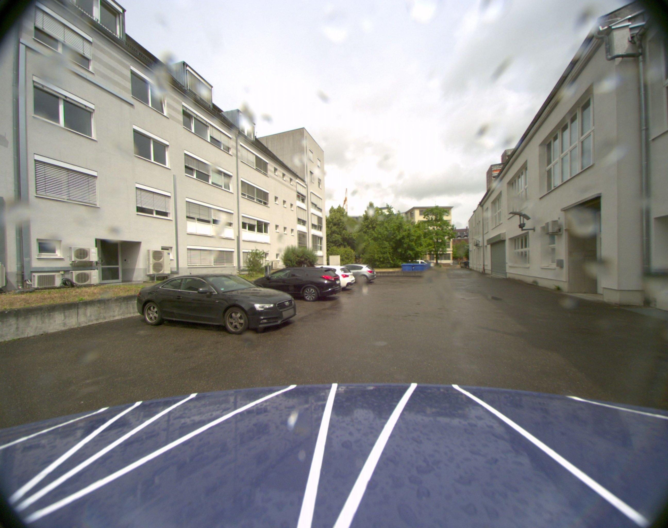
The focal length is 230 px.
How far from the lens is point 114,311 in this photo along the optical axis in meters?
6.82

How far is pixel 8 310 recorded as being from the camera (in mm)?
5788

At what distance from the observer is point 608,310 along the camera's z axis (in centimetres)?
699

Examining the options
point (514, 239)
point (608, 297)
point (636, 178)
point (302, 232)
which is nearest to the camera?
point (636, 178)

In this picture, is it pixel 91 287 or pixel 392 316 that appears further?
pixel 91 287

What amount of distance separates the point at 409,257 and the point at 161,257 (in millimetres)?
27919

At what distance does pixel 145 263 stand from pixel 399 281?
675 inches

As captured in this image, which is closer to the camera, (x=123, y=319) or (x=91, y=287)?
(x=123, y=319)

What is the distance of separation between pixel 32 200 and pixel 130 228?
10.9 feet

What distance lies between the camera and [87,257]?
10.1m

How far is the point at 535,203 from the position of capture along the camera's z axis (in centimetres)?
1289

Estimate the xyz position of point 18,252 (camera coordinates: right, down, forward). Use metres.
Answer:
(-11.55, -0.52, 8.54)

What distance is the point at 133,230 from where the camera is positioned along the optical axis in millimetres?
12171

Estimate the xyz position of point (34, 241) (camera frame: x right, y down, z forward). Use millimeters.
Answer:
(-11520, -941, 8982)

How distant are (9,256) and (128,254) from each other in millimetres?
4363

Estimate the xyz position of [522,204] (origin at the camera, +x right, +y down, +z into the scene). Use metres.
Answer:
(12.58, -4.15, 15.77)

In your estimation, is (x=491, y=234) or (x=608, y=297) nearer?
(x=608, y=297)

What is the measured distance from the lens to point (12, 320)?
5.09m

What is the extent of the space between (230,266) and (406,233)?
2036 cm

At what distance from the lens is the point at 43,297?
829cm

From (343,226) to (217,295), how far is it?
4198 cm

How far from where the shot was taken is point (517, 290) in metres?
11.6

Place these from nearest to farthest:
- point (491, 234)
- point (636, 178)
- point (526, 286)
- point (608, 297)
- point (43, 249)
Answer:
point (636, 178)
point (608, 297)
point (43, 249)
point (526, 286)
point (491, 234)
